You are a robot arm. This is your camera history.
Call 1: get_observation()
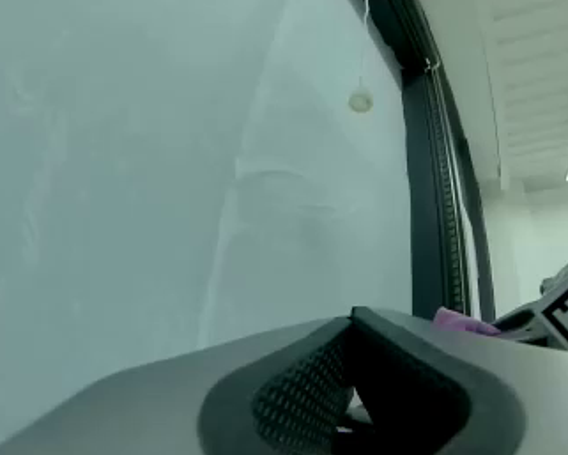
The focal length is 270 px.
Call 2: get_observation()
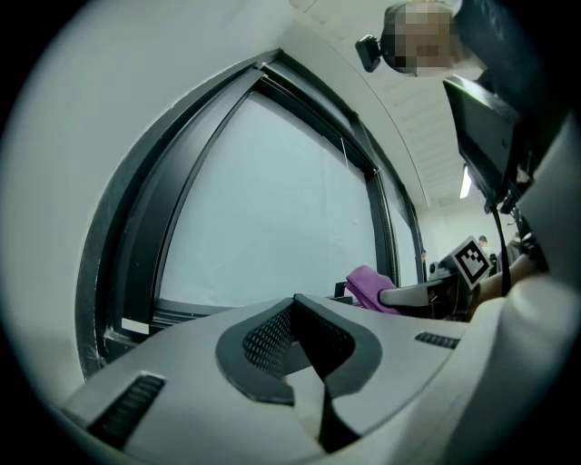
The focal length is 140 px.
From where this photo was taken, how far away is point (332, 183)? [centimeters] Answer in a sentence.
Along the camera's viewing axis, point (332, 183) is 46.4cm out.
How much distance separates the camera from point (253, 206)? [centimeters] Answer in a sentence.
In this image, the depth of point (253, 206) is roughly 27.1cm.
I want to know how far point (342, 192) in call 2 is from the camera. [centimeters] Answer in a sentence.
Measured from the camera, point (342, 192) in call 2 is 49.7cm away.
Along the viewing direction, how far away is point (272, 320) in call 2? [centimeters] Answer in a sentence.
The depth of point (272, 320) in call 2 is 7.6cm.
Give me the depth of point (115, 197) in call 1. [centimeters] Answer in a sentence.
The range from the camera to point (115, 197) in call 1 is 12.4cm.
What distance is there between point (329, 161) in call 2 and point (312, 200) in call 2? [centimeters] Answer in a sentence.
Going straight from point (329, 161) in call 2 to point (312, 200) in call 2 covers 22.9cm.
